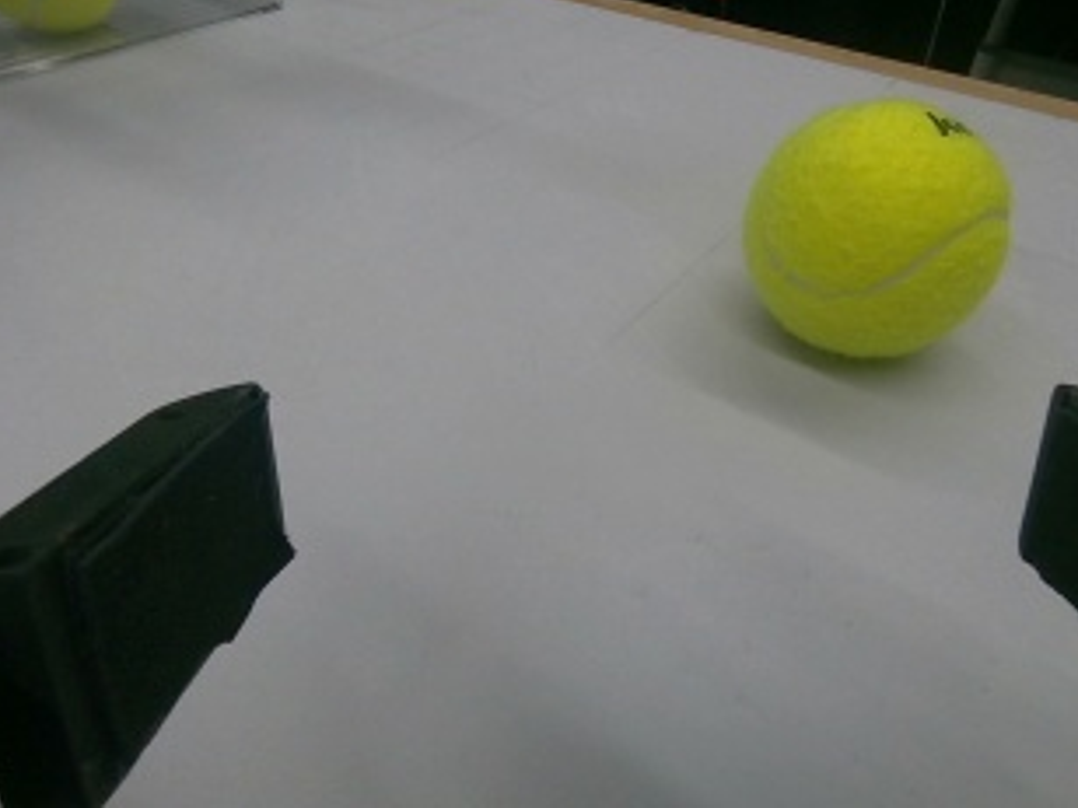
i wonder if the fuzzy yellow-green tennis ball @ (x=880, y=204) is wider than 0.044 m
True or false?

true

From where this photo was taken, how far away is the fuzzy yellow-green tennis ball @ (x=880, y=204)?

about 17.0 cm

